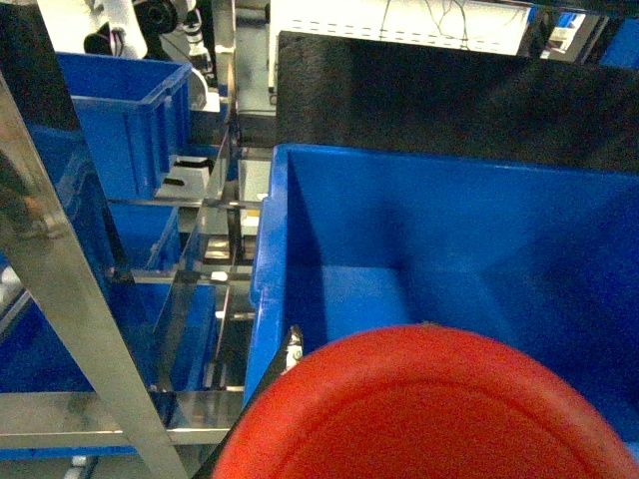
**Tell me which of the spot at x=210, y=425 and the spot at x=307, y=448 is more distant from the lens.**
The spot at x=210, y=425.

**Roughly how far is the spot at x=135, y=164 from the spot at x=210, y=425 in the actual scene? In inches, please.**
~17.5 inches.

**How much distance separates the camera from the spot at x=322, y=280? In inches, please.**
~20.5 inches.

**How far apart, point to point, are the spot at x=322, y=280 and the spot at x=277, y=119? In inches, please.**
~8.1 inches.

**I need to know if the spot at x=135, y=164 is closer than 10 inches to the camera.**
No.

**Calculate the distance from the spot at x=307, y=448 to the spot at x=223, y=181. In inches, please.**
~30.5 inches.

**What's the z-distance of the spot at x=277, y=119 from the camera? In inches, please.**
~17.4 inches.

